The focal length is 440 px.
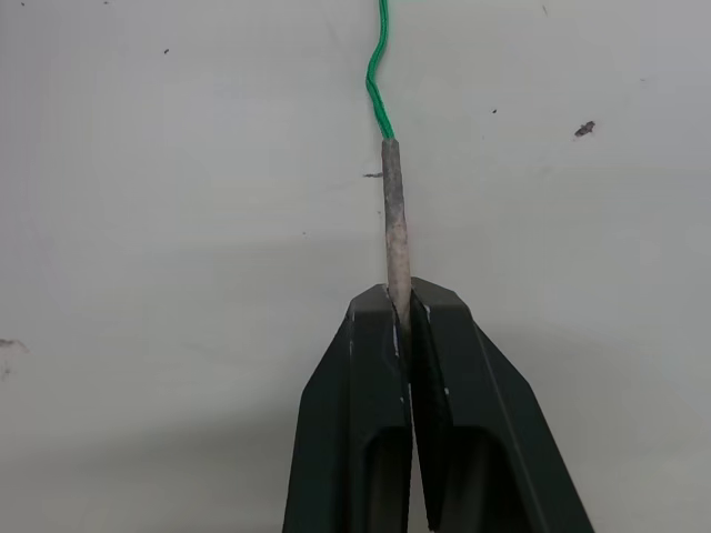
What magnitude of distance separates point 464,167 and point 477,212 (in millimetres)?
13

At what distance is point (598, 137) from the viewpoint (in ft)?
0.394

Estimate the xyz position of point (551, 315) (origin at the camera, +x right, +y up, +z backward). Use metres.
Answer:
(0.046, -0.012, -0.103)

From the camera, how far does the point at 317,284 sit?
104mm

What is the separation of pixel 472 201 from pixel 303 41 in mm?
69

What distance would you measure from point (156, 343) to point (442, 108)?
0.314ft

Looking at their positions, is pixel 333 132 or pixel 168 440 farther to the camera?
pixel 333 132

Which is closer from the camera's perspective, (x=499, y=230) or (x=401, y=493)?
(x=401, y=493)

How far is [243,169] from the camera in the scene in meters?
0.114

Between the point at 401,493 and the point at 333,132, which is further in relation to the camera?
the point at 333,132

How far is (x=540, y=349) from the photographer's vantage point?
0.327 feet

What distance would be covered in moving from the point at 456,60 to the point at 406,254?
6.5cm

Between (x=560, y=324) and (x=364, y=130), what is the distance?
2.75 inches

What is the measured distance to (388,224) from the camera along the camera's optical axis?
105mm

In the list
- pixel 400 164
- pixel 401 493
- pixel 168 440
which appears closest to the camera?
pixel 401 493

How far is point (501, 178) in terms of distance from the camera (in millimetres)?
114

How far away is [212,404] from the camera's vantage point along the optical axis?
9.5 centimetres

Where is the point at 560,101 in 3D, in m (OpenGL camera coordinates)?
(0.059, 0.046, -0.123)

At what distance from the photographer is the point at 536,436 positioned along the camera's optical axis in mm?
60

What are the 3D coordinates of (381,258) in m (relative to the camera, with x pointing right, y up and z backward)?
(0.006, 0.001, -0.106)

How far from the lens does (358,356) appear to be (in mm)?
69

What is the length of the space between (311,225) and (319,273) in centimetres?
1.3

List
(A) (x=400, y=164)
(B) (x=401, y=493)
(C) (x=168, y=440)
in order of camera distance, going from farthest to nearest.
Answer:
(A) (x=400, y=164) > (C) (x=168, y=440) > (B) (x=401, y=493)
